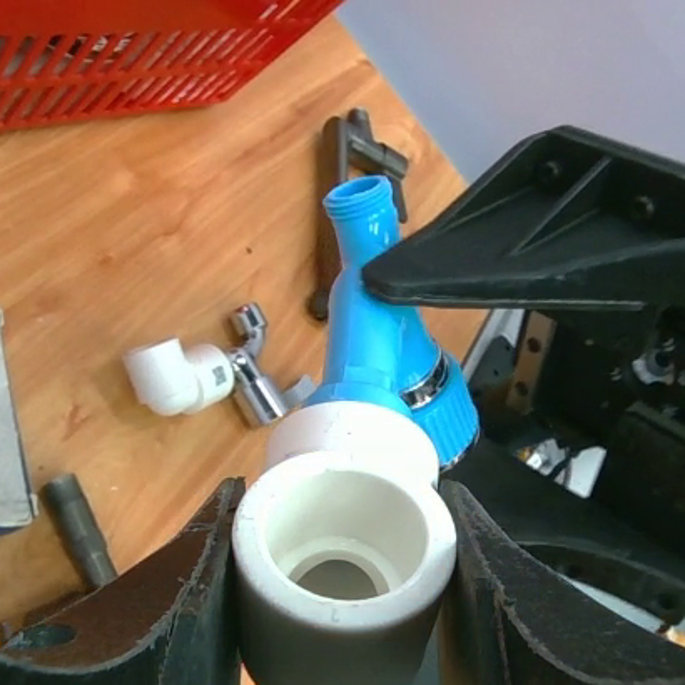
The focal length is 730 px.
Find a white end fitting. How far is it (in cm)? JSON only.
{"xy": [346, 533], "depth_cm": 12.9}
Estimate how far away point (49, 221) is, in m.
0.440
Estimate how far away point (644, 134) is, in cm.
72.5
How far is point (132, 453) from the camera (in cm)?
42.7
